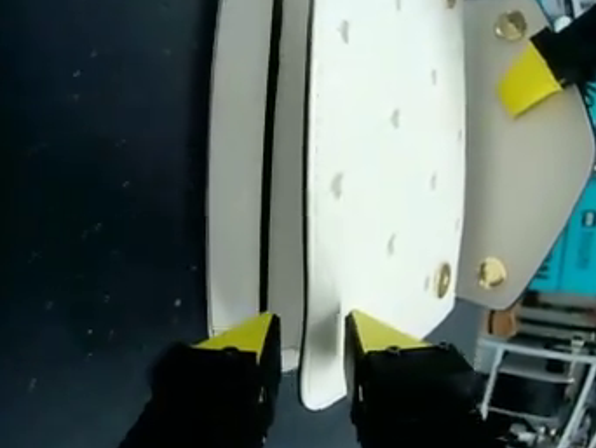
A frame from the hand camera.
(1) what is distance of the surface at (255, 39) to the camera
[1] 13.9 cm
[2] 147.1 cm
[3] 30.5 cm
[4] 67.0 cm
Solution: 1
(2) How far apart are the surface at (499, 276) and the surface at (255, 39) in real space, point to point?
[1] 79.6 cm
[2] 17.6 cm
[3] 169.4 cm
[4] 37.4 cm
Solution: 2
(3) The surface at (499, 276): how much farther than the surface at (189, 72)?
[1] 3.0 cm
[2] 0.8 cm
[3] 6.1 cm
[4] 1.5 cm
Solution: 3
(4) From the camera's point of view, is the surface at (189, 173) more than 27 cm away?
[1] Yes
[2] No
Solution: 2
(5) Check the photo: how much farther is the surface at (572, 415) than the surface at (466, 234)?
[1] 304.9 cm
[2] 201.5 cm
[3] 133.1 cm
[4] 461.5 cm
Solution: 2
(6) Report the point-to-point distance between the surface at (27, 9) and the surface at (189, 173).
[1] 15.8 cm
[2] 29.8 cm
[3] 8.3 cm
[4] 4.4 cm
Solution: 3
(7) Depth estimate for the surface at (27, 9), please.
[1] 4.1 cm
[2] 24.5 cm
[3] 13.5 cm
[4] 7.5 cm
Solution: 4
(8) Using depth, how far is the surface at (466, 234) from the surface at (189, 72)?
[1] 10.8 cm
[2] 17.0 cm
Solution: 2
